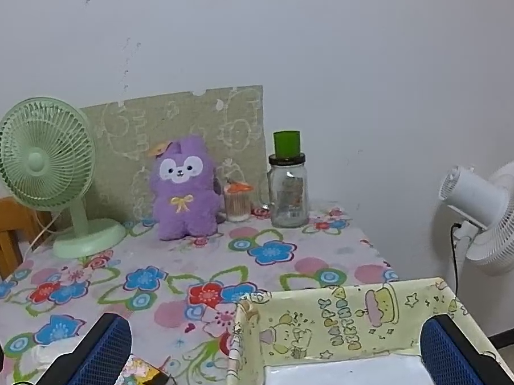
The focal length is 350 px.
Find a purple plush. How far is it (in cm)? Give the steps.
Position in the image: (187, 203)
Endpoints: (152, 191), (214, 183)
Size in the image = √((214 - 152)² + (191 - 183)²) = 63 px
True size ≈ 12.8 cm
Depth = focal length · true size / size in the image = 350 · 12.8 / 63 = 71.1 cm
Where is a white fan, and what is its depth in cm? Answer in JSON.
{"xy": [506, 208], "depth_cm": 66.6}
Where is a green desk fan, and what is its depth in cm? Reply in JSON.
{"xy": [44, 157], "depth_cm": 50.2}
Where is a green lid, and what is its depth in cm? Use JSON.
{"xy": [285, 139], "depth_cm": 64.4}
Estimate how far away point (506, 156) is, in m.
0.84
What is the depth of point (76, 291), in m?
0.50
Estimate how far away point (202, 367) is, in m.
0.35
